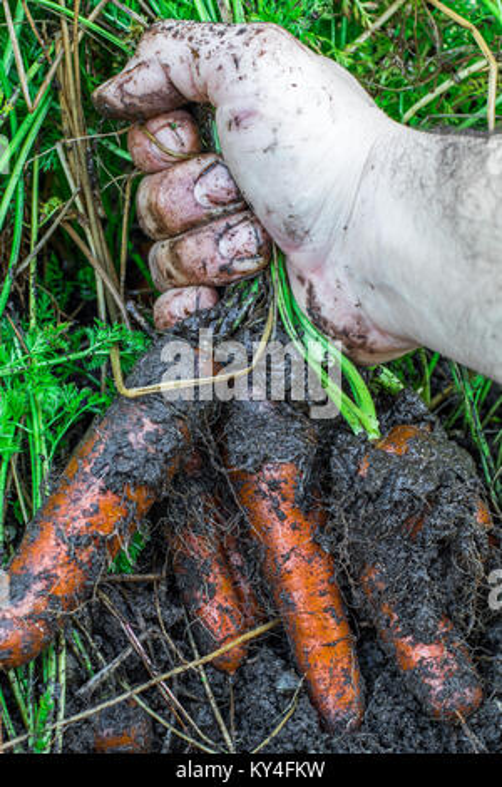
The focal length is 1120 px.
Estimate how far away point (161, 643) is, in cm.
45.9
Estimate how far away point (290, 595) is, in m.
0.46
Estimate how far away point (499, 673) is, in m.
0.45
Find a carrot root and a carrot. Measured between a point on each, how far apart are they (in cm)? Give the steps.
Carrot root: at (410, 653), depth ~ 44.2 cm
Carrot: at (298, 566), depth ~ 45.3 cm
Difference in the image plane ~ 5.5 cm
Depth difference = 45.3 - 44.2 = 1.1 cm
Straight-line distance = sqrt(difference in the image plane**2 + depth difference**2) = sqrt(5.5**2 + 1.1**2) = 5.6 cm
